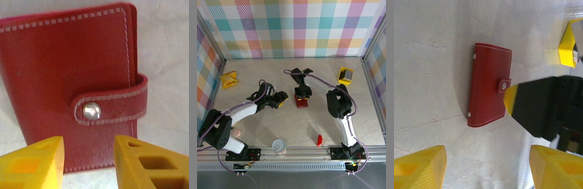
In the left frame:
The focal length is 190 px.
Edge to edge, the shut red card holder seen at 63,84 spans 79 millimeters.
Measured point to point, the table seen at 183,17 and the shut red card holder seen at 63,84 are 75 millimeters apart.
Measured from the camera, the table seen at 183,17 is 103 millimeters away.
